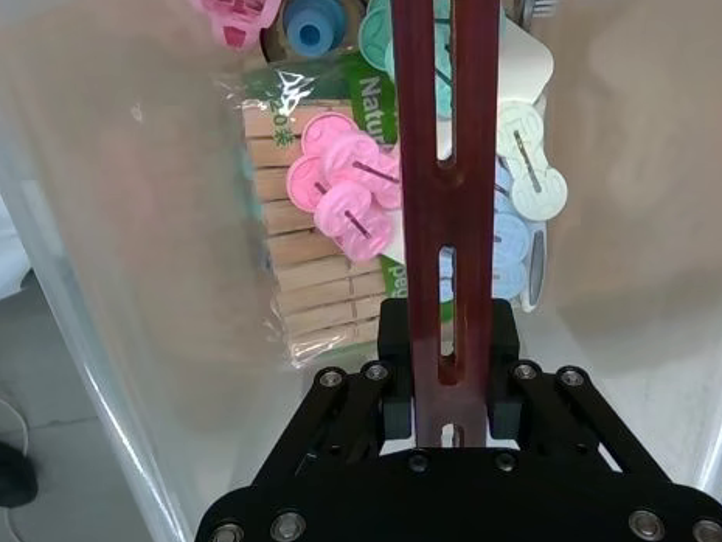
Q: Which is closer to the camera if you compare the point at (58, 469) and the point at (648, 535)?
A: The point at (648, 535) is nearer the lens.
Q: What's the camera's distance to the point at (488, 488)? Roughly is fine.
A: It's 116 mm away.
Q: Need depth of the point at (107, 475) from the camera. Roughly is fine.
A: The point at (107, 475) sits about 1124 mm away.
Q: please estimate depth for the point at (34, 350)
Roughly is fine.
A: I'd say 997 mm.
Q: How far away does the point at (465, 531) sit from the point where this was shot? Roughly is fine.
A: The depth is 109 mm.
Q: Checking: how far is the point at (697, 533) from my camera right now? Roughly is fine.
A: Estimated at 104 mm.
